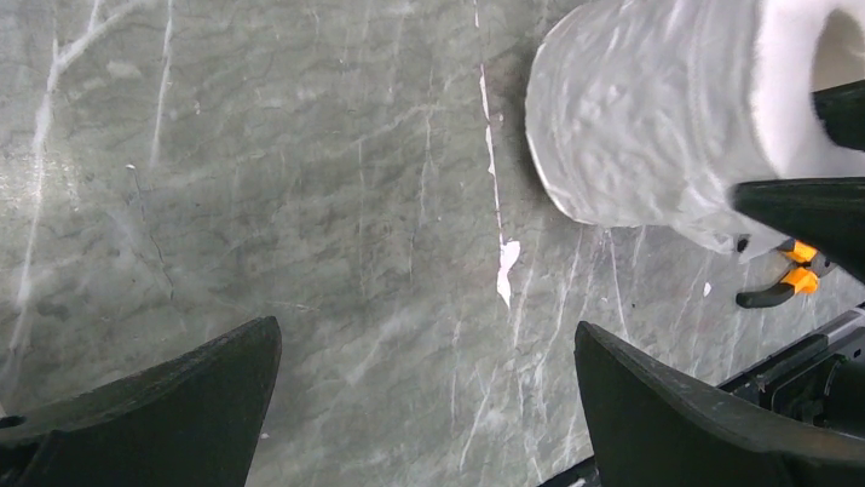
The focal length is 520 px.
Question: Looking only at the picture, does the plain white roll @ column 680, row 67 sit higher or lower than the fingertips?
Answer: In the picture, the plain white roll @ column 680, row 67 appears higher than the fingertips.

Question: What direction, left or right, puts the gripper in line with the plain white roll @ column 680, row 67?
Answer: Right!

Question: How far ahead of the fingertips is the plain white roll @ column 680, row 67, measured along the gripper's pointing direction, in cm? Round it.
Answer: 7 cm or so.

